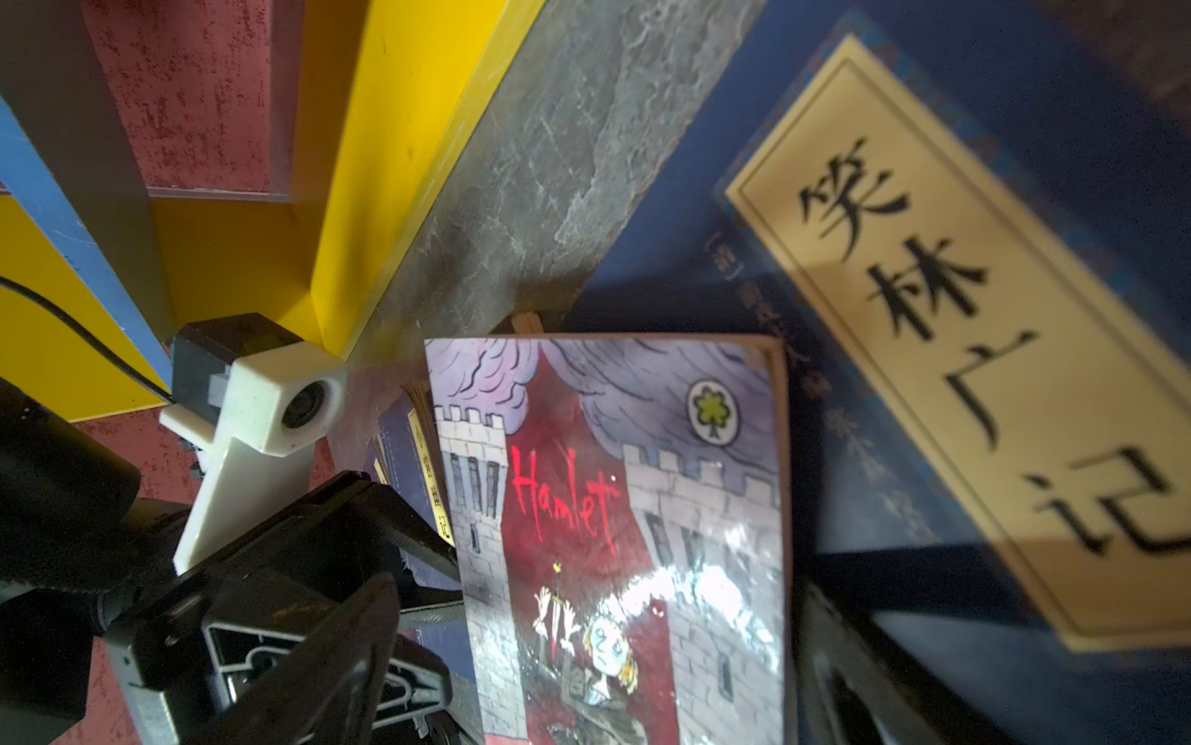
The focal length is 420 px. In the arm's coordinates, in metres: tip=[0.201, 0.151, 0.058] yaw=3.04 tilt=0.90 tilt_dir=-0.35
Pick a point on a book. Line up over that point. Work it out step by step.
Book: pixel (614, 443)
Spot straight below the gripper: (643, 560)
Error right in the picture: about -0.012 m
Error up in the picture: about 0.027 m
Picture right, in the arm's axes = (cos(yaw), sin(yaw)) = (cos(3.04), sin(3.04)) = (-0.995, 0.101)
Picture up, in the arm's axes = (-sin(yaw), cos(yaw)) = (-0.101, -0.995)
Move = error right * picture right + error up * picture up = -0.012 * (-0.995, 0.101) + 0.027 * (-0.101, -0.995) = (0.009, -0.028) m
Target = tip + move = (0.201, 0.151) + (0.009, -0.028) = (0.210, 0.123) m
Length of the move = sqrt(0.009^2 + (-0.028)^2) = 0.029 m
Lined up already (within 0.02 m)? 0.029 >= 0.02, so no
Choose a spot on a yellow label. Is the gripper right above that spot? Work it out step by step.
Yellow label: pixel (1036, 392)
Spot straight below the gripper: (643, 560)
Error right in the picture: about 0.058 m
Error up in the picture: about 0.054 m
Picture right, in the arm's axes = (cos(yaw), sin(yaw)) = (cos(3.04), sin(3.04)) = (-0.995, 0.101)
Picture up, in the arm's axes = (-sin(yaw), cos(yaw)) = (-0.101, -0.995)
Move = error right * picture right + error up * picture up = 0.058 * (-0.995, 0.101) + 0.054 * (-0.101, -0.995) = (-0.063, -0.048) m
Target = tip + move = (0.201, 0.151) + (-0.063, -0.048) = (0.138, 0.103) m
Length of the move = sqrt((-0.063)^2 + (-0.048)^2) = 0.079 m
Lined up (within 0.02 m)? 0.079 >= 0.02, so no
